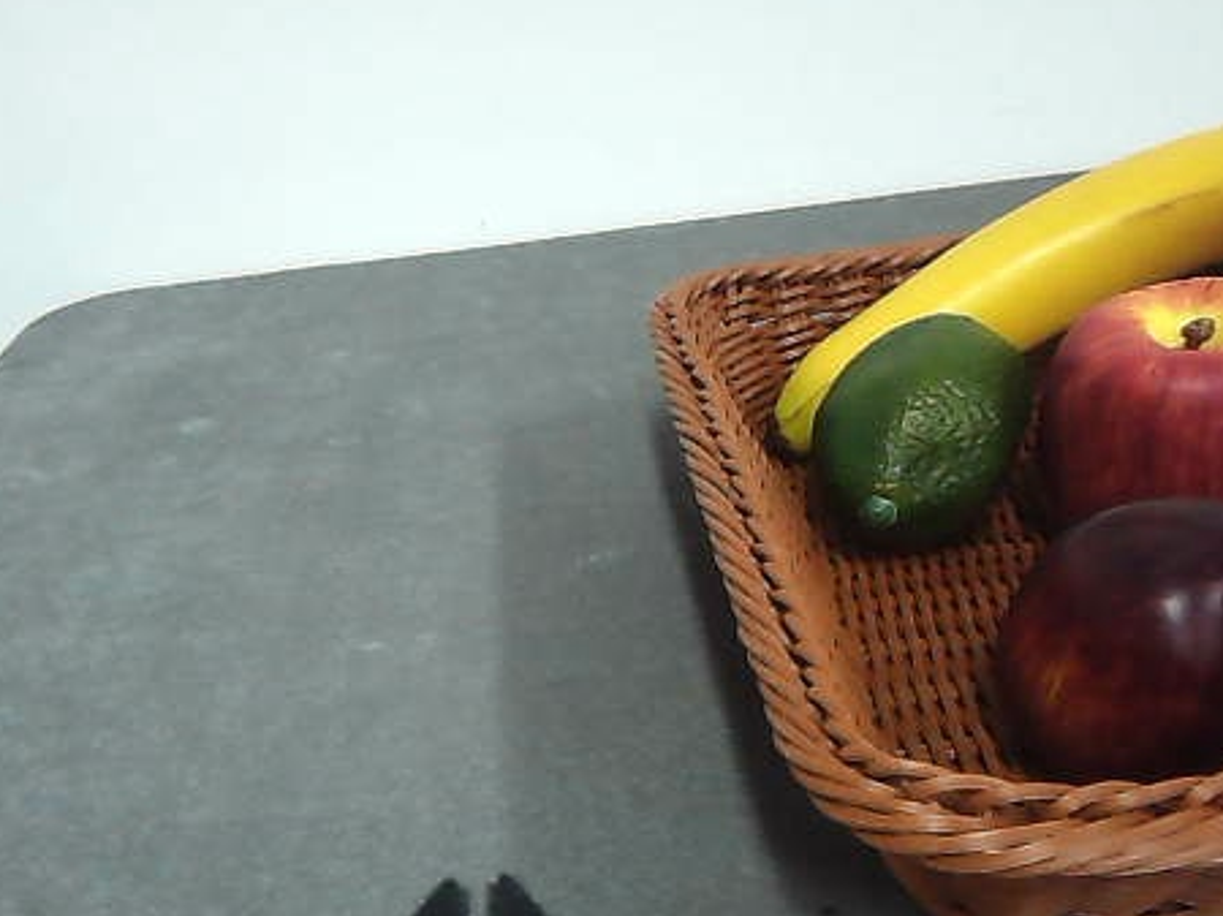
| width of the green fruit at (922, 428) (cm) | 5 |
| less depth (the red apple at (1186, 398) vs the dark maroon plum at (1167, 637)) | dark maroon plum |
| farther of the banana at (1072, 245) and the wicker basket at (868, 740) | banana |
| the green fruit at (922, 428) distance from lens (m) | 0.33 |
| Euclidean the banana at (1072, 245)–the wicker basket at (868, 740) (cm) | 23 |
